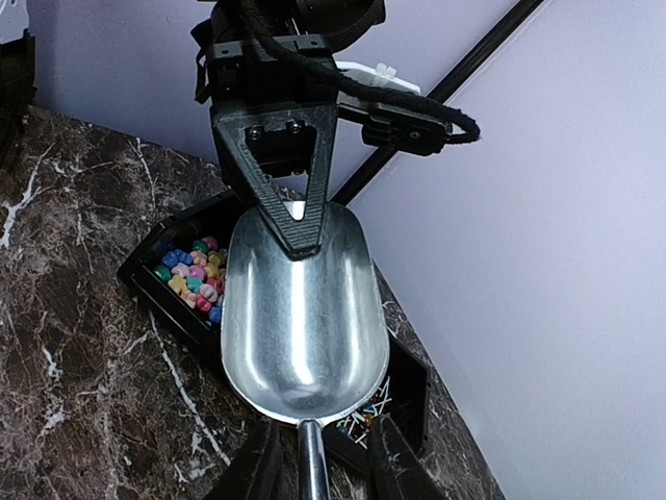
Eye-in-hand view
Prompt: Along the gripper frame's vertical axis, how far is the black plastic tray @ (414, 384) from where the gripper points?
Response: 10.4 inches down

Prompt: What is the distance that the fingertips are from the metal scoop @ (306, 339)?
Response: 2.2 inches

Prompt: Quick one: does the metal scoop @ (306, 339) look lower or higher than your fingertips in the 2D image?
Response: Higher

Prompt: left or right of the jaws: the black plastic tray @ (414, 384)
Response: Right

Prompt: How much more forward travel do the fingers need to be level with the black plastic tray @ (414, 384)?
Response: 10.3 inches

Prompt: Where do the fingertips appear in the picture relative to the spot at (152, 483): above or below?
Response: Above

